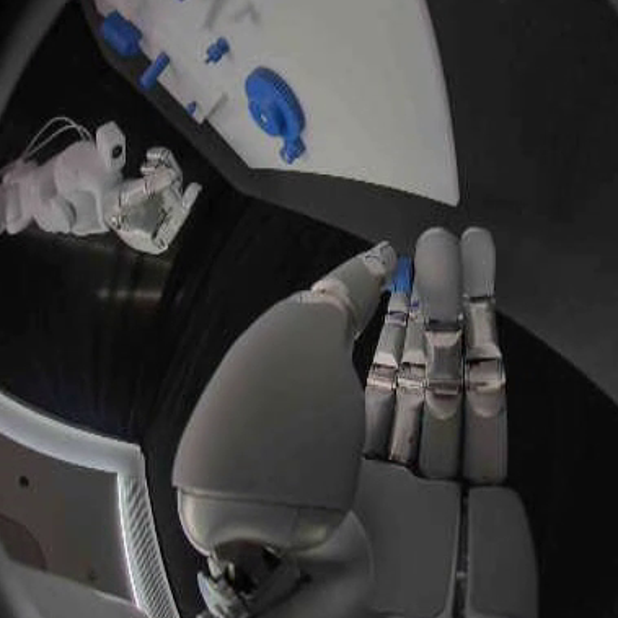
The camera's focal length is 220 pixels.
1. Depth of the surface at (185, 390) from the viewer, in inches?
That's 46.3 inches.
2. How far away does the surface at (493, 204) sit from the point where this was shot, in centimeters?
It's about 9.7 centimeters away.
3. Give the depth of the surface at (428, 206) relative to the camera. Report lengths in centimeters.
Estimated at 15.2 centimeters.
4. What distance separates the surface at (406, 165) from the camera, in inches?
I'd say 5.0 inches.
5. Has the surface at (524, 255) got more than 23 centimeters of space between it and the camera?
no
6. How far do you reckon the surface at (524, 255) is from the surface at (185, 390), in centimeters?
Best guess: 145.5 centimeters.
